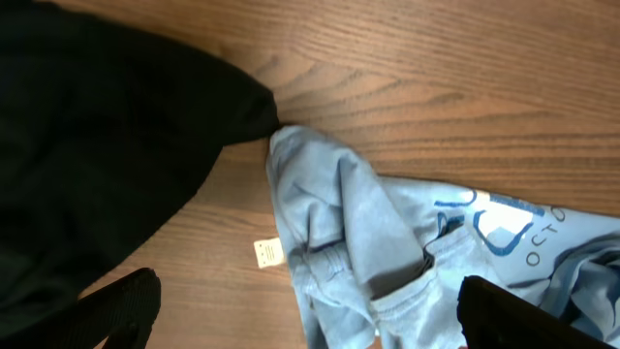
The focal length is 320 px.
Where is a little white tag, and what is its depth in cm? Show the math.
Location: (267, 247)
Edges: (257, 255), (282, 249)
Size in pixels = √((282 − 257)² + (255 − 249)²) = 26 px
Physical size ≈ 2.3 cm
Distance from the camera = focal length × physical size / size in pixels = 320 × 2.3 / 26 = 28.3 cm
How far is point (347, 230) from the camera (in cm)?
22.7
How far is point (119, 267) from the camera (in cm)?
26.3
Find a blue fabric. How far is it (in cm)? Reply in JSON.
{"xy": [386, 237], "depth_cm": 22.8}
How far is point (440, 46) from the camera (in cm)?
23.2
